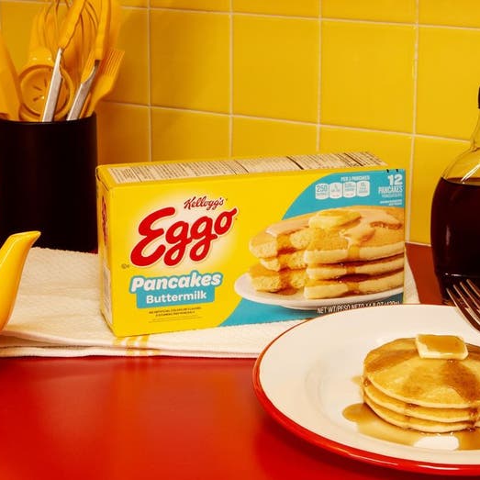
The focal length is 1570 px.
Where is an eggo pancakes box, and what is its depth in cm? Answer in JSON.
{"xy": [249, 239], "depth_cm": 117.3}
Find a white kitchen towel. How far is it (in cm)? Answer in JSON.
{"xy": [85, 329], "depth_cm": 117.6}
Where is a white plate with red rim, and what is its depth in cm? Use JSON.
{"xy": [333, 385], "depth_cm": 110.0}
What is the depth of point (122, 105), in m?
1.54
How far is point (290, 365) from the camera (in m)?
1.10
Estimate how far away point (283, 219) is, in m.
1.17
